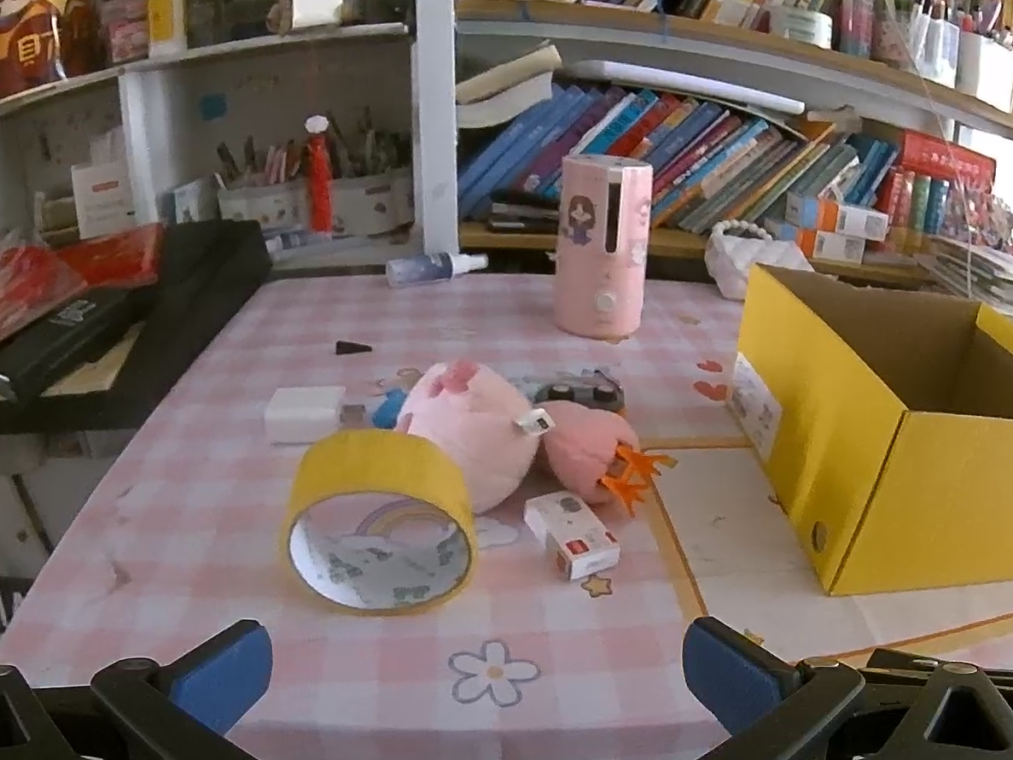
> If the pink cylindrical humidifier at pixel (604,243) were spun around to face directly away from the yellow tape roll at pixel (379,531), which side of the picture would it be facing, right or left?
right
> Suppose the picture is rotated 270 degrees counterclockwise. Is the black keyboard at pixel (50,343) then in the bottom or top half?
top
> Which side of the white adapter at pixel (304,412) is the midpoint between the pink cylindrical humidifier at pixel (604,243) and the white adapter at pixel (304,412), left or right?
right
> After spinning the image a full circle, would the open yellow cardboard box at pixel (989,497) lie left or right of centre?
right
